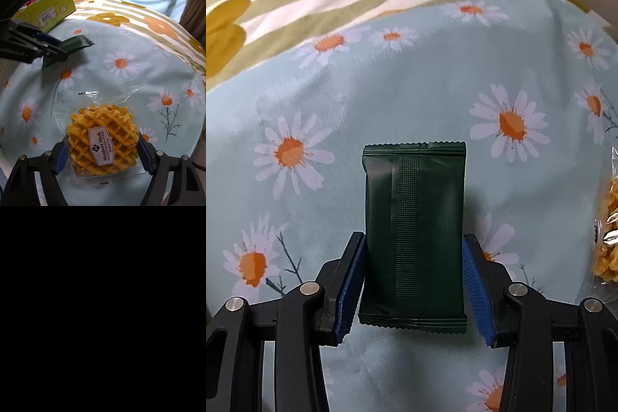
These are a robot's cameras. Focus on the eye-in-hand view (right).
Measured across, the dark green packet @ [414, 241] comes to 1.7 inches.
The vector from the daisy-print tabletop @ [372, 97] to the dark green packet @ [414, 241] has a length of 3.9 inches.
Comparing the daisy-print tabletop @ [372, 97] with the dark green packet @ [414, 241], the object at greater depth is the daisy-print tabletop.
